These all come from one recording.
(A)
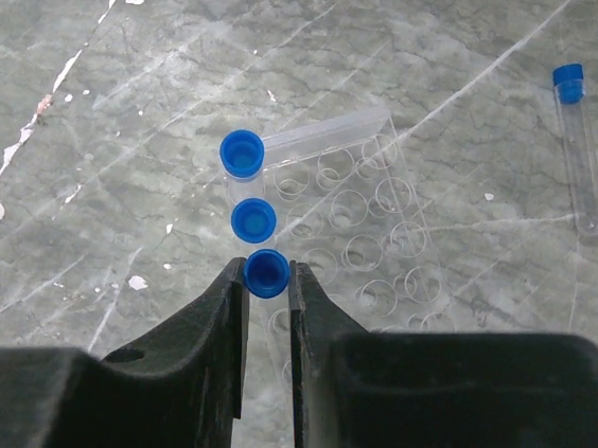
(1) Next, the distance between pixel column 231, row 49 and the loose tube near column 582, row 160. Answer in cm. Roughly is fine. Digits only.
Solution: 18
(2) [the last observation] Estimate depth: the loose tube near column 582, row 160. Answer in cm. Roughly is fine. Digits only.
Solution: 23
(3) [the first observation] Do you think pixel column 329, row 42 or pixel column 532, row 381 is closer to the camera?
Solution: pixel column 532, row 381
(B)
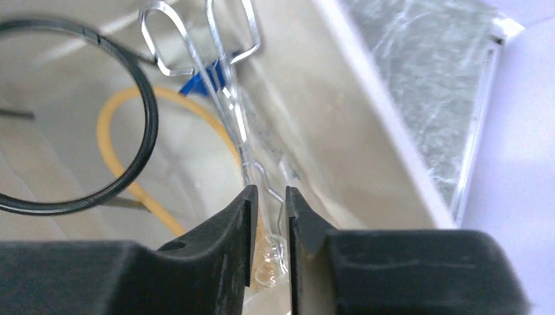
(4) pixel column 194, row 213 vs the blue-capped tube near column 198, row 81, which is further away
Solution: pixel column 194, row 213
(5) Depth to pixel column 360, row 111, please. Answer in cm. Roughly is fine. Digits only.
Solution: 15
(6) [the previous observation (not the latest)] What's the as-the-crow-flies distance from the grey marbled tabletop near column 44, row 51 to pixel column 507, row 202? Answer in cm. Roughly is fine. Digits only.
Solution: 24
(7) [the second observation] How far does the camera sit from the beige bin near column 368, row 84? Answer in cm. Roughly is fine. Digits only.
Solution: 14
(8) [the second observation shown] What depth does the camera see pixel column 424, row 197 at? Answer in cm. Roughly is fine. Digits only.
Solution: 15
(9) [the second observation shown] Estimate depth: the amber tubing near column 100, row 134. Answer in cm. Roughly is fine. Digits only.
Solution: 20
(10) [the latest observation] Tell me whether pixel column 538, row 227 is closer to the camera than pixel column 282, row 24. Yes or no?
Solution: No.
